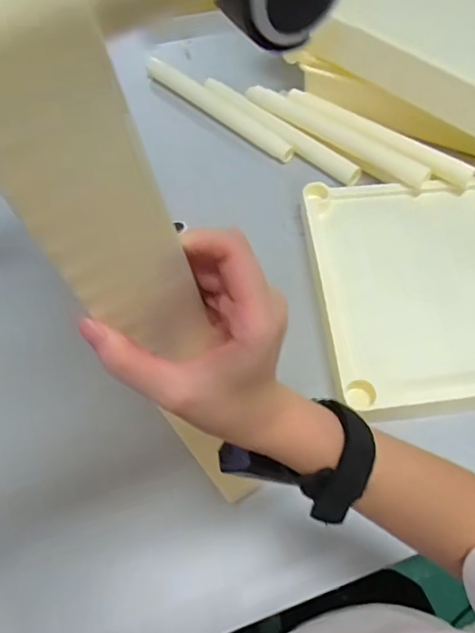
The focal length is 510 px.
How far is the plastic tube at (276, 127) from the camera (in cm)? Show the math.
Opposite edges: (205, 81), (357, 180)
Actual span ≈ 28.2 cm
Apparent span = √((357 - 205)² + (180 - 81)²) = 181 px
Depth = focal length × actual span / apparent span = 510 × 28.2 / 181 = 79.5 cm
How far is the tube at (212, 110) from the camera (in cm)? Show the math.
Opposite edges: (146, 62), (292, 157)
Actual span ≈ 27.7 cm
Apparent span = √((292 - 146)² + (157 - 62)²) = 174 px
Depth = focal length × actual span / apparent span = 510 × 27.7 / 174 = 81.2 cm
